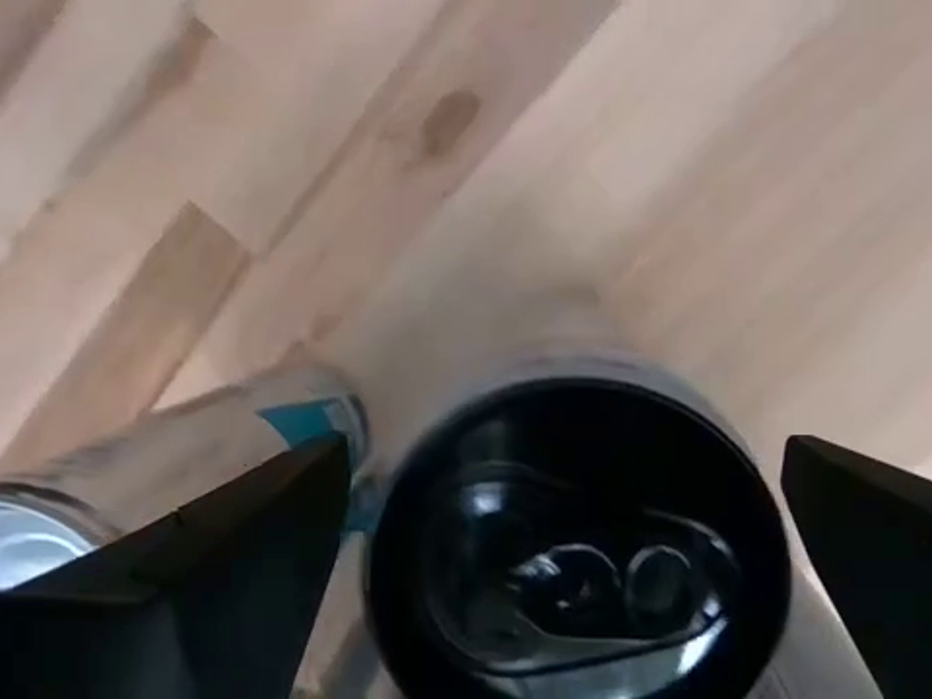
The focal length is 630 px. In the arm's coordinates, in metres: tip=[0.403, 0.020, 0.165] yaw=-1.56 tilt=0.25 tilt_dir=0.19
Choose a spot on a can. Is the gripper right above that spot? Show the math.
Can: pixel (33, 517)
Going straight down, the gripper lands at: (566, 359)
Gap right in the picture ≈ -0.095 m
Gap up in the picture ≈ -0.012 m
Picture right, in the arm's axes = (cos(yaw), sin(yaw)) = (cos(-1.56), sin(-1.56)) = (0.011, -1.000)
Picture up, in the arm's axes = (-sin(yaw), cos(yaw)) = (1.000, 0.011)
Move = gap right * picture right + gap up * picture up = -0.095 * (0.011, -1.000) + (-0.012) * (1.000, 0.011) = (-0.013, 0.095) m
New position = tip + move = (0.403, 0.020) + (-0.013, 0.095) = (0.390, 0.115) m
Distance to move = sqrt((-0.013)^2 + 0.095^2) = 0.096 m
Lined up (within 0.02 m)? 0.096 >= 0.02, so no
